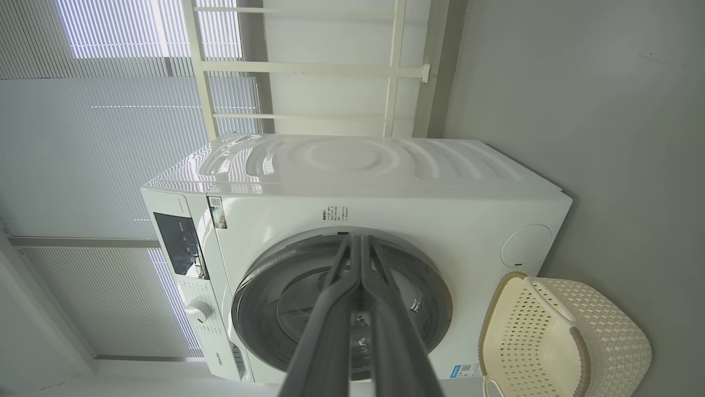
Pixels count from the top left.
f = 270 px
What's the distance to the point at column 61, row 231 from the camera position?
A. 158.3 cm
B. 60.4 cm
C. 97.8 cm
A. 158.3 cm
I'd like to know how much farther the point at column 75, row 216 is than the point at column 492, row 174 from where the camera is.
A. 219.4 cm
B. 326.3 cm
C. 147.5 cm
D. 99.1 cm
D. 99.1 cm
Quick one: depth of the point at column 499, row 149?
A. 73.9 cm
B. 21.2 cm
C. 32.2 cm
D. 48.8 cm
A. 73.9 cm
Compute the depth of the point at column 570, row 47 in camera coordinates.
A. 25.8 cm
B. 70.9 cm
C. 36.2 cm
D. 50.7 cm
D. 50.7 cm
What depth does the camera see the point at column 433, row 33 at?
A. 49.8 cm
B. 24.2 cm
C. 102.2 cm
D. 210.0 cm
C. 102.2 cm
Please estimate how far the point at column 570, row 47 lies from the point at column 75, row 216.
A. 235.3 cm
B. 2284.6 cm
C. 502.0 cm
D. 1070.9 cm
A. 235.3 cm
